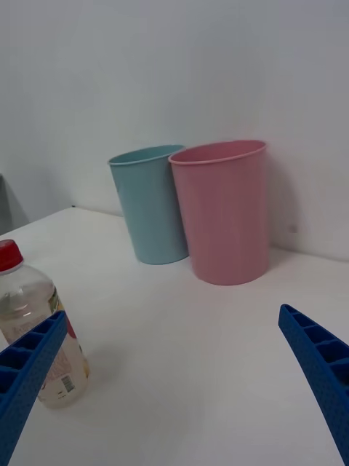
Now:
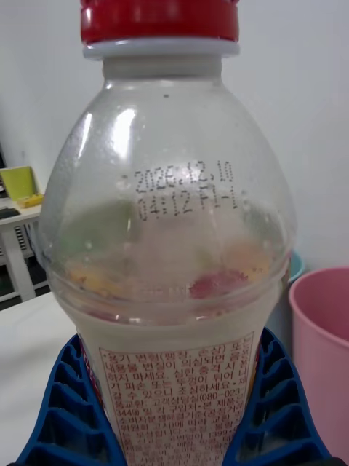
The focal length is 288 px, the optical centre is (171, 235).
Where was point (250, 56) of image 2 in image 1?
out of view
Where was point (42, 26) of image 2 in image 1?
out of view
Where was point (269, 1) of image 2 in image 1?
out of view
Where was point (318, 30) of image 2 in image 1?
out of view
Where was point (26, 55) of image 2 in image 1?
out of view
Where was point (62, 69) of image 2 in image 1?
out of view
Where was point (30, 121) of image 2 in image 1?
out of view
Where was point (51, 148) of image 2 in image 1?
out of view
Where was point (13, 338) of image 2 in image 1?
out of view
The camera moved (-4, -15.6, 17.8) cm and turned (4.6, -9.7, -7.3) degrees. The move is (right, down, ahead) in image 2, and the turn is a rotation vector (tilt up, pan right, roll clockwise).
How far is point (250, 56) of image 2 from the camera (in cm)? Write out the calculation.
Same point in image 1: out of view, so can't triangulate
Estimated depth: about 41.8 cm
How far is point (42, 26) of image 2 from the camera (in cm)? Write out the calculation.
Same point in image 1: out of view, so can't triangulate
Estimated depth: about 103.0 cm
